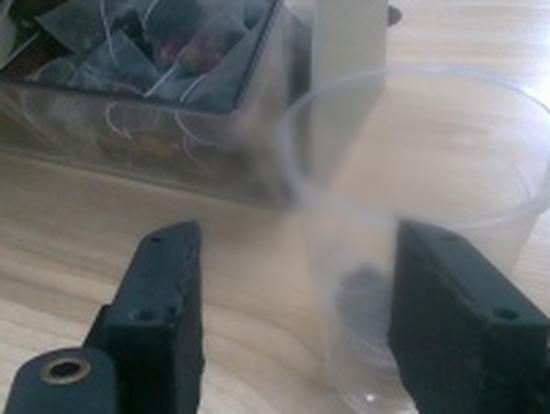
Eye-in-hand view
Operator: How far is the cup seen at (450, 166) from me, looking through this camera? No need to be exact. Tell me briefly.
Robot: About 18 centimetres.
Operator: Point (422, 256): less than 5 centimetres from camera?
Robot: No.
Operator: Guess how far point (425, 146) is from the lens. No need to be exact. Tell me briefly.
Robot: Maybe 18 centimetres.
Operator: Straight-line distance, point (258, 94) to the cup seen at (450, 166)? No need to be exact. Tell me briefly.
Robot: Estimated: 7 centimetres.
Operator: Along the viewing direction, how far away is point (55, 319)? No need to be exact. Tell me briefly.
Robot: It's about 24 centimetres away.
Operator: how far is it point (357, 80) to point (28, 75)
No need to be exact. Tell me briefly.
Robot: They're about 18 centimetres apart.
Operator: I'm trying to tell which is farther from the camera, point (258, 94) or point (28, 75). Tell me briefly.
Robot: Point (28, 75), I'd say.
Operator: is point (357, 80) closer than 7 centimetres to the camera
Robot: No.
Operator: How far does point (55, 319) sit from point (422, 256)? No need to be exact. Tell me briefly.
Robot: Estimated: 18 centimetres.
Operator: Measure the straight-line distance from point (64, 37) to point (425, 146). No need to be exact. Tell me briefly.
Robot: Roughly 19 centimetres.
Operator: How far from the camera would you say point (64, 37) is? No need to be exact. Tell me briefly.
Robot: It's about 28 centimetres away.
